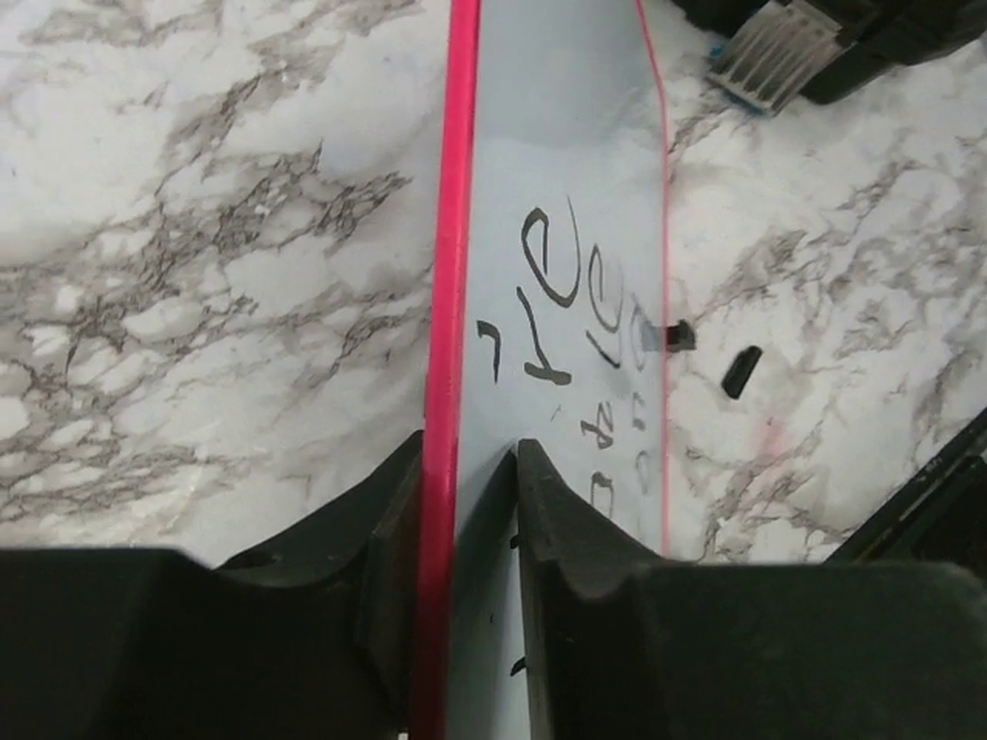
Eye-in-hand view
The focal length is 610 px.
Measured left/right from the fingertips, the whiteboard @ [566, 219] sits 2.8 cm to the right.
The whiteboard @ [566, 219] lies ahead of the gripper tips, along the gripper axis, by 7.8 cm.
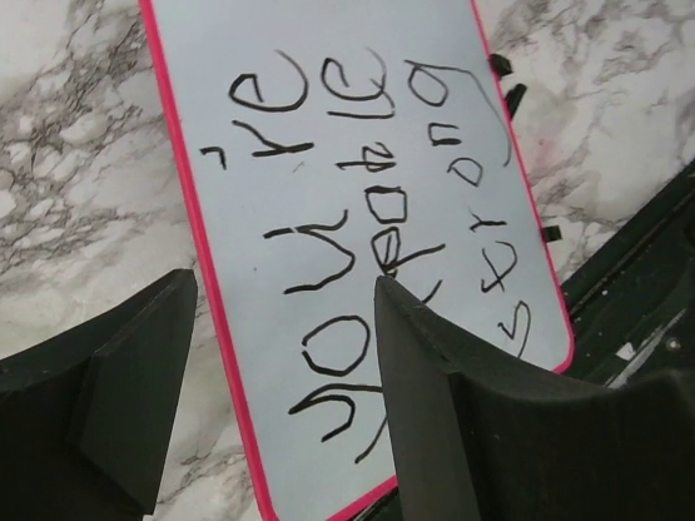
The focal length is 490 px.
Measured left/right from the fingertips, the whiteboard @ [342, 139] sits 3.2 cm to the right.
The whiteboard @ [342, 139] lies ahead of the gripper tips, along the gripper axis, by 15.0 cm.
